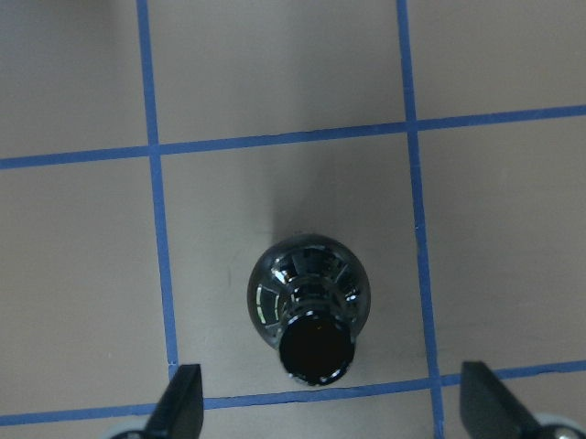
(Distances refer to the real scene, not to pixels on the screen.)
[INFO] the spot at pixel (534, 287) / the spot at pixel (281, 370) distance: 9.9 inches.
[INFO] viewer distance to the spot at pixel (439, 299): 15.7 inches.
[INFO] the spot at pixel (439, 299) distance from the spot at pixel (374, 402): 4.5 inches.
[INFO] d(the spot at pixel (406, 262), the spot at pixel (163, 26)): 12.4 inches.
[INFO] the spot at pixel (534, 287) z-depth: 15.7 inches.
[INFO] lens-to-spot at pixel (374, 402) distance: 15.7 inches.
